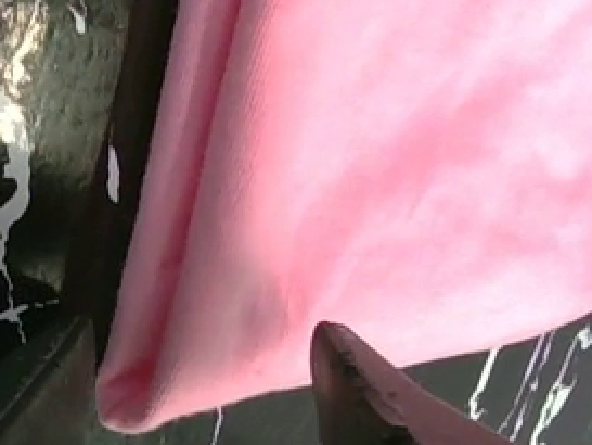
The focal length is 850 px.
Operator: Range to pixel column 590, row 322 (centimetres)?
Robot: ~34.7 cm
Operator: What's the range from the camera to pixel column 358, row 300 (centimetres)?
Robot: ~17.8 cm
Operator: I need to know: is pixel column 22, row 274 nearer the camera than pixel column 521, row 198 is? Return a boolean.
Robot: true
